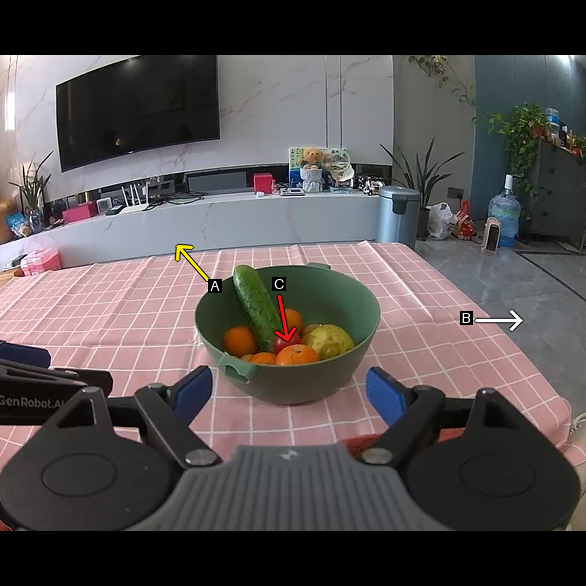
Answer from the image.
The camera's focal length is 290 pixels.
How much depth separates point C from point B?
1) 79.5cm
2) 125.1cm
1
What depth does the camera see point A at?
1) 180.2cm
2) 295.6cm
1
